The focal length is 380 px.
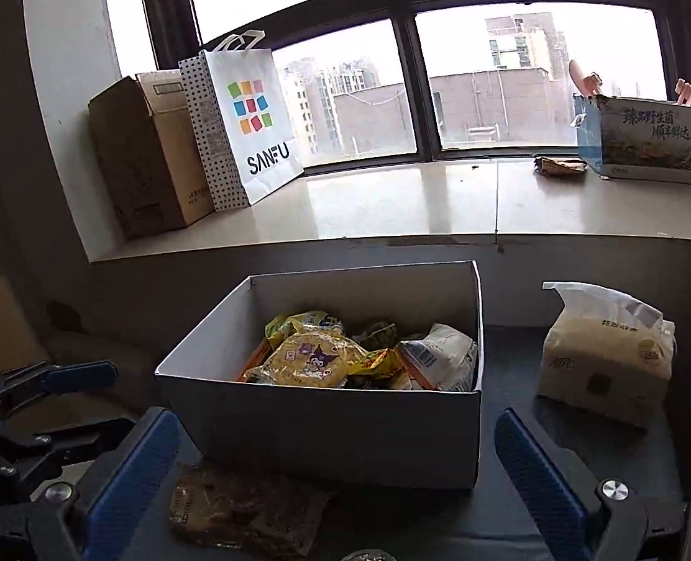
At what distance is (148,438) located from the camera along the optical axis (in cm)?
8.8

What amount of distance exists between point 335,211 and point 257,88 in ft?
1.69

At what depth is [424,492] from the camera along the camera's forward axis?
0.29 meters

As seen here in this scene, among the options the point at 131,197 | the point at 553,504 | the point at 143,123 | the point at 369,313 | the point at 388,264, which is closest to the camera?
the point at 553,504

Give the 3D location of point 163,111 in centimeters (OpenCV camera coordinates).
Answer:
(-40.7, -39.1, 73.9)

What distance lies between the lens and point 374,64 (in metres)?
0.91

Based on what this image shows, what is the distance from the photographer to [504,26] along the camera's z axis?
73.9cm

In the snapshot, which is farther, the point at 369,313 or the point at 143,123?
the point at 143,123

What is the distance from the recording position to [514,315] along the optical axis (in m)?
0.47

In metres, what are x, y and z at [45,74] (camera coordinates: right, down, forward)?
(-0.729, -0.525, 0.619)

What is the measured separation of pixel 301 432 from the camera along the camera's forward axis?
0.29m

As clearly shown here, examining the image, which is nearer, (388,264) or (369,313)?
(369,313)

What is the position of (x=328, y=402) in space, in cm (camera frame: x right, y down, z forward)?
(-1.2, 8.8, 26.7)

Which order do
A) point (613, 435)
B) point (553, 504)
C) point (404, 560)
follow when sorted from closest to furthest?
point (553, 504) → point (404, 560) → point (613, 435)

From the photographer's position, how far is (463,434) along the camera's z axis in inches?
9.74

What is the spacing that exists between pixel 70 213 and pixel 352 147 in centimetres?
78.5

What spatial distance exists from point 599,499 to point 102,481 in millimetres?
114

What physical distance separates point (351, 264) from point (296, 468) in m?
0.29

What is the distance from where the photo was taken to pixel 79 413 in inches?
33.80

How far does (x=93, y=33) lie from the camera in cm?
72.2

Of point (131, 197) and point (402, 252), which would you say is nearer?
point (402, 252)

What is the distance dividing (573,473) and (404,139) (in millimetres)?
1022

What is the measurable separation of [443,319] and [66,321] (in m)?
1.23
